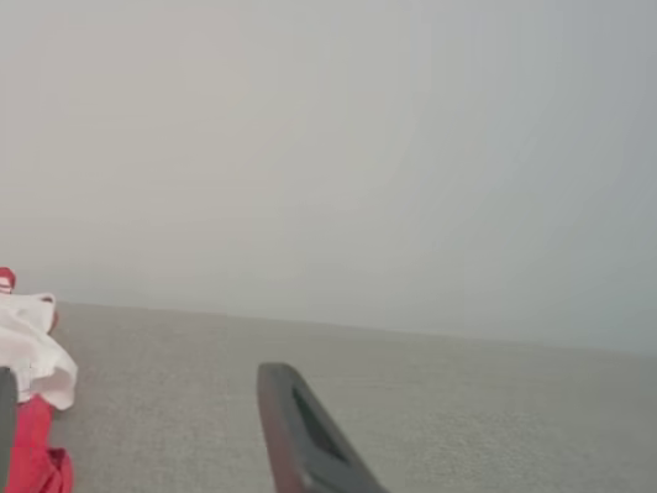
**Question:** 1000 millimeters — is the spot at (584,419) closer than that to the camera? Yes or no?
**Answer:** Yes

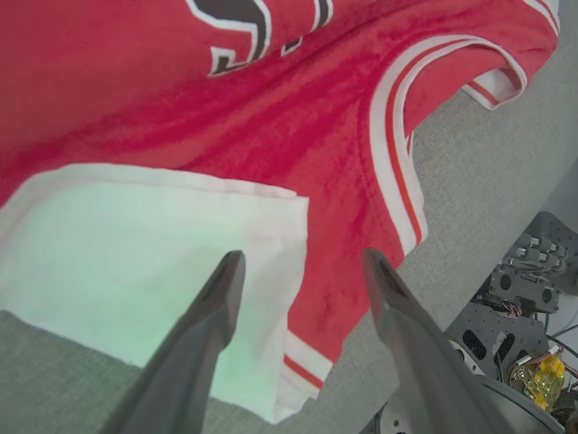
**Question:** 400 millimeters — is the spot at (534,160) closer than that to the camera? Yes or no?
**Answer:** Yes

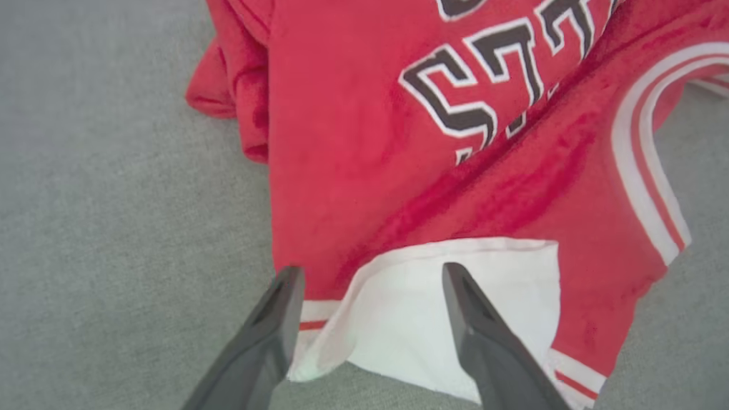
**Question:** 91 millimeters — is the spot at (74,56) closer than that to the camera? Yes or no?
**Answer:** No

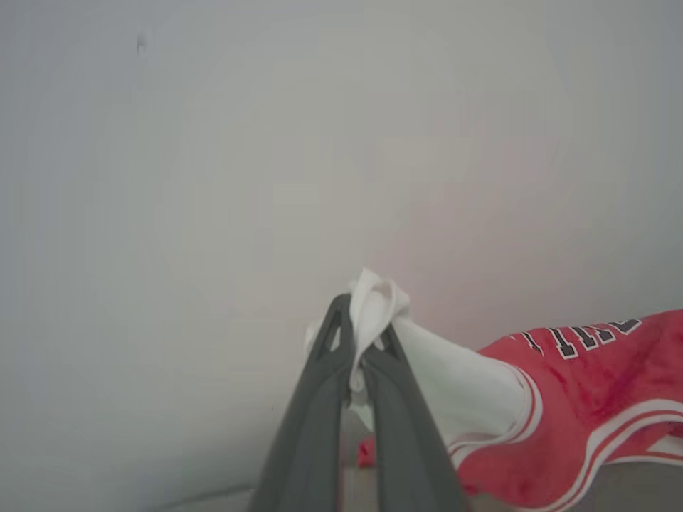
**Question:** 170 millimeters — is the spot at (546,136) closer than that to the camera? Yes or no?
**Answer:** No

